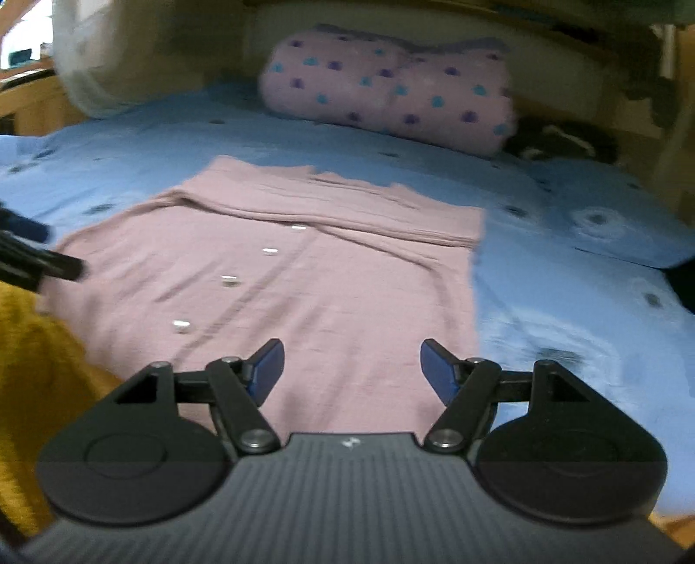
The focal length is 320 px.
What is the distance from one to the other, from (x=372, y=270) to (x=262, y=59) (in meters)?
1.725

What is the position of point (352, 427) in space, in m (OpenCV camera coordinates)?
(-0.001, 0.088, 0.165)

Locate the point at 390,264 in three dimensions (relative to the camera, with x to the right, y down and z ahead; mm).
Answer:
(38, -6, 331)

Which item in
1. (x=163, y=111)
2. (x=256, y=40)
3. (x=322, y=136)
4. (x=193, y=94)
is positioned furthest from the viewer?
(x=256, y=40)

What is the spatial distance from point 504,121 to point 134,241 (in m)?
0.948

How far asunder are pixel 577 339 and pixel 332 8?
169.1 centimetres

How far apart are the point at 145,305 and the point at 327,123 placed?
950 mm

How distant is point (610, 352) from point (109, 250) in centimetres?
52.1

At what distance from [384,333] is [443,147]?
2.865 feet

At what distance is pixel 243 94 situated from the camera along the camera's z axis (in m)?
1.431

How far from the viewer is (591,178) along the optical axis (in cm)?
65.7

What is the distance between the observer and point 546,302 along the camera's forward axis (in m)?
0.311

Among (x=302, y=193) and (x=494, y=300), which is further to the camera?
(x=302, y=193)

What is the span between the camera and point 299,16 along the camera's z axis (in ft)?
4.164

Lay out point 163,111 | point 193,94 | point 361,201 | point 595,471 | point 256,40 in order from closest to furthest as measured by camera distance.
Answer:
point 595,471
point 361,201
point 163,111
point 193,94
point 256,40

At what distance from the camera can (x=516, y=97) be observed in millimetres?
1173

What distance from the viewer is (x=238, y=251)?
307mm

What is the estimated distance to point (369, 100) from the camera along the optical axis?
0.892 m

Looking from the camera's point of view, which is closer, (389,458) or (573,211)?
(389,458)

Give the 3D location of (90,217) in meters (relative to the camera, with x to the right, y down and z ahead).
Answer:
(-0.352, -0.071, 0.321)

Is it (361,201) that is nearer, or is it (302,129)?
(361,201)

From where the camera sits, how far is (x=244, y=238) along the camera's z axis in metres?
0.333

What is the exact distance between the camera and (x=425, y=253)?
339 millimetres
